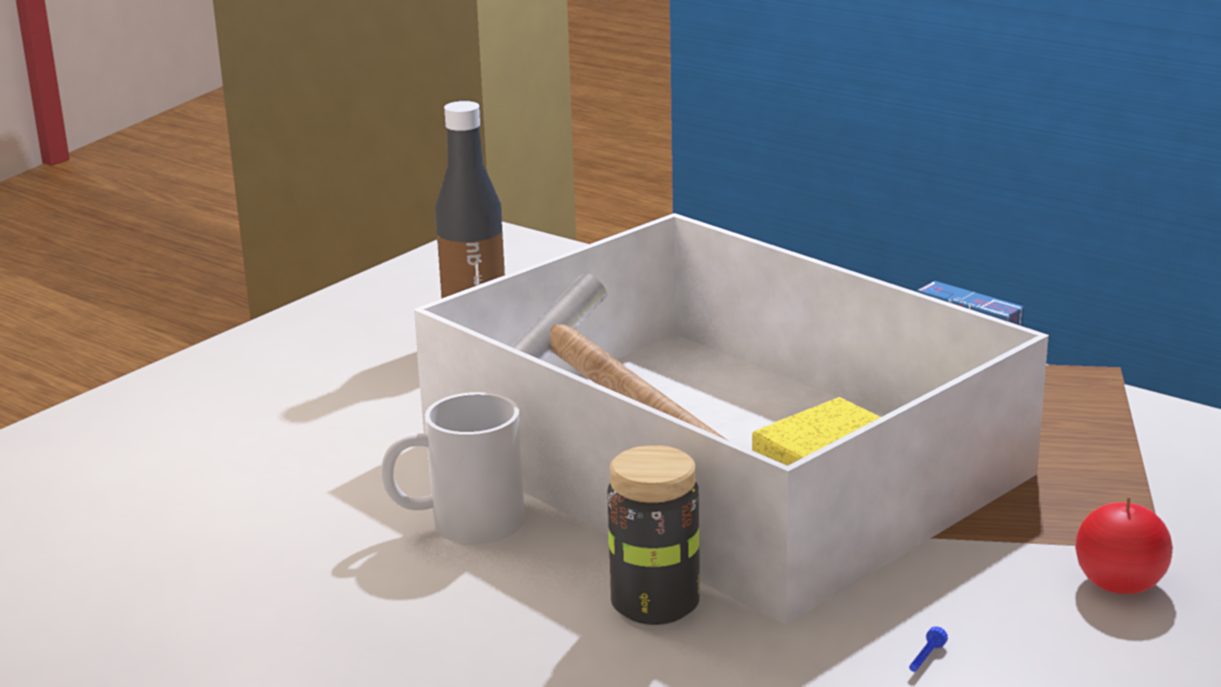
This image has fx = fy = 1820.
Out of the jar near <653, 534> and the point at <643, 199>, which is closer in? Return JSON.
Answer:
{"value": "jar near <653, 534>"}
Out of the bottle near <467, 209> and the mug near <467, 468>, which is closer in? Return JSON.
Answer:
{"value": "mug"}
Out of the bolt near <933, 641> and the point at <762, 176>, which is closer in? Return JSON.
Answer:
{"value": "bolt near <933, 641>"}
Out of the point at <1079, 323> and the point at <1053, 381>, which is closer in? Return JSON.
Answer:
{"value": "point at <1053, 381>"}
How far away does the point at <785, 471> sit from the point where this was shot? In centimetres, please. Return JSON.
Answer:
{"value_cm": 121}
